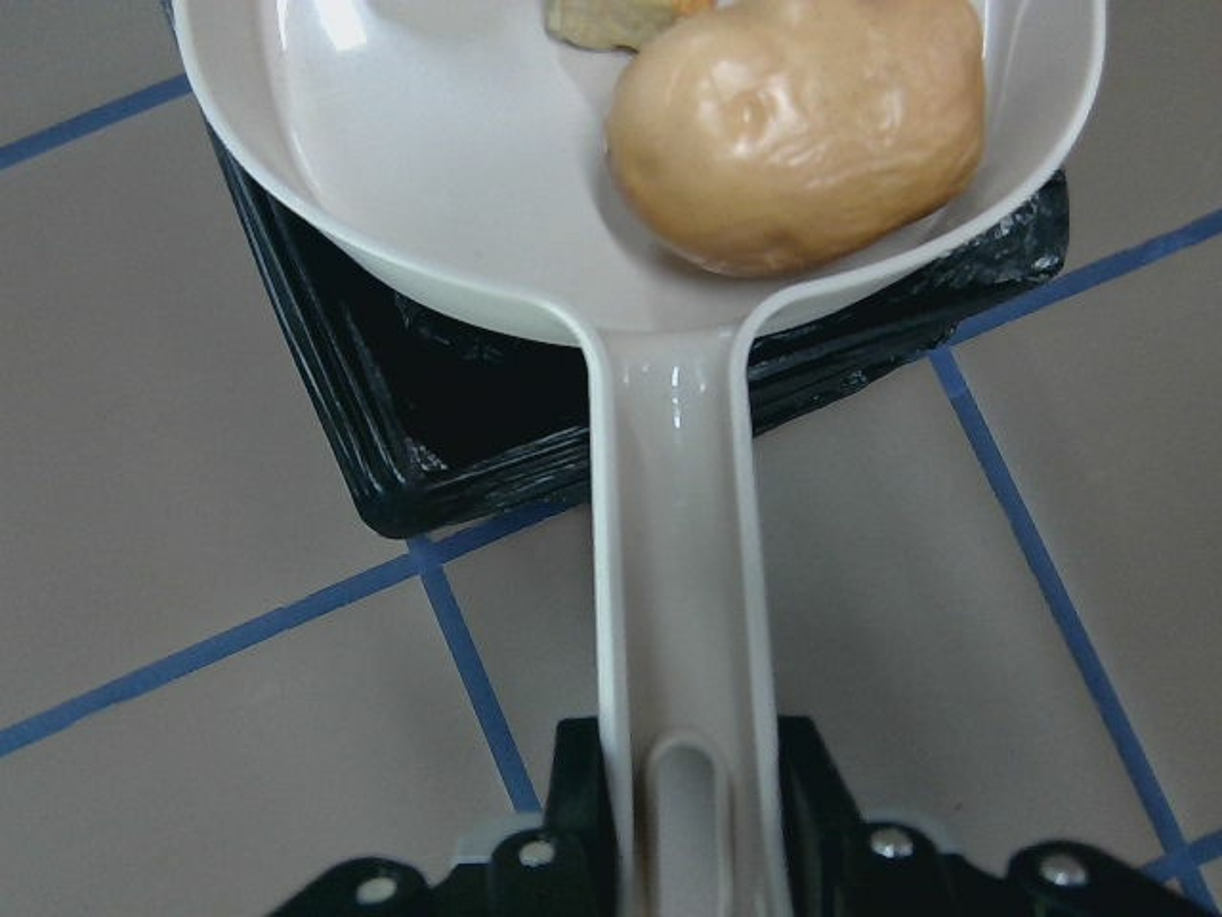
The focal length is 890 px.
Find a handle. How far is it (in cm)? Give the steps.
Location: (684, 660)
Edge pixels: (597, 631), (767, 619)
Span in pixels = √((767 - 597)² + (631 - 619)²) = 170 px
True span ≈ 2.8 cm
Depth = focal length · true span / span in pixels = 890 · 2.8 / 170 = 14.7 cm
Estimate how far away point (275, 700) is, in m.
0.36
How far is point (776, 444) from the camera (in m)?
0.38
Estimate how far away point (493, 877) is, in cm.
10.9
